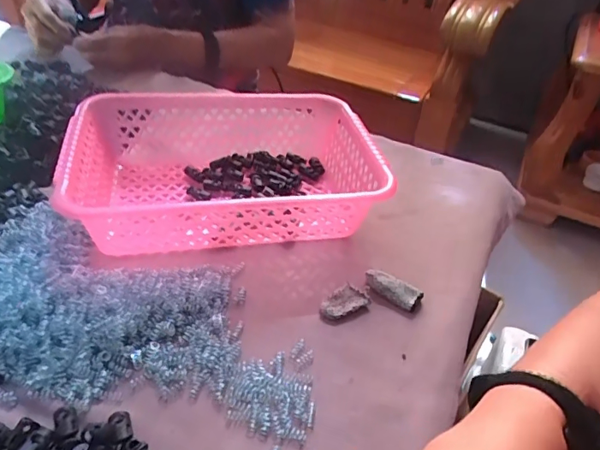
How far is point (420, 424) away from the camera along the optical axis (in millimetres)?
346

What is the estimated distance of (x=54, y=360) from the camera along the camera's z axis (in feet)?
1.15

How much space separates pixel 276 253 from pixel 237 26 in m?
0.74

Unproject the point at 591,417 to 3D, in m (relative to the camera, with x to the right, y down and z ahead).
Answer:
(0.166, 0.110, 0.273)

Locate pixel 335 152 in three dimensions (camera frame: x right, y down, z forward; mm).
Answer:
(44, -89, 592)

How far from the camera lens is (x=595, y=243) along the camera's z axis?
1.51m

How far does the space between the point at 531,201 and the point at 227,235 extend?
1238 millimetres

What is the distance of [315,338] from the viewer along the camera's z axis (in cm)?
40.3

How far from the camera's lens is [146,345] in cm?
37.3

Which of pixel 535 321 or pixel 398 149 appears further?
pixel 535 321

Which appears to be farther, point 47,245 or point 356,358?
point 47,245

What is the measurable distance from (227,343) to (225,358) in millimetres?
13

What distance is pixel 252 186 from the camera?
1.814ft

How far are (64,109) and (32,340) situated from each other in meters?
0.34

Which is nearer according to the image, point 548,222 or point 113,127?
point 113,127

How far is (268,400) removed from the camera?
1.147ft

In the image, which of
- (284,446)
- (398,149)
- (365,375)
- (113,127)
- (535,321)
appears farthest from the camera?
(535,321)

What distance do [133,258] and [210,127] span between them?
0.661ft

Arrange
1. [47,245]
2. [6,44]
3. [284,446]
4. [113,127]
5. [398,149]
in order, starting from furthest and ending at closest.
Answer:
[6,44] > [398,149] > [113,127] > [47,245] > [284,446]

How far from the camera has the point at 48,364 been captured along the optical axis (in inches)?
13.73

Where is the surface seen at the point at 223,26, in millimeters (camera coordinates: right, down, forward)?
(-170, -445, 1072)

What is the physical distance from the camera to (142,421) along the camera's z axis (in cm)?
33.4

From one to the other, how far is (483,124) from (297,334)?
6.872 feet
